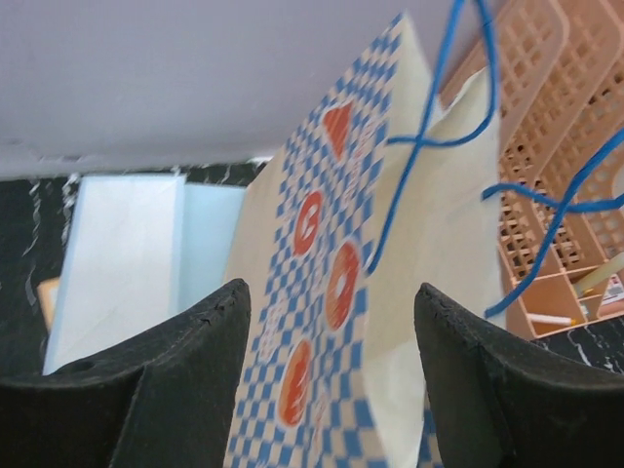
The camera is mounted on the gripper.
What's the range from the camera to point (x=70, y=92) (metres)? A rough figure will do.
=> 0.40 metres
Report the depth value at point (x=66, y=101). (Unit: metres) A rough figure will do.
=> 0.41 metres
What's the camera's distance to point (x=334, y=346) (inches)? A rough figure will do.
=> 8 inches
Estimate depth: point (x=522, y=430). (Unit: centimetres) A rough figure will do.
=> 6 centimetres
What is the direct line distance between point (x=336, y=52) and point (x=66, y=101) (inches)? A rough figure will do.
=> 10 inches
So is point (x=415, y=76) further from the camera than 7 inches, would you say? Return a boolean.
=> True
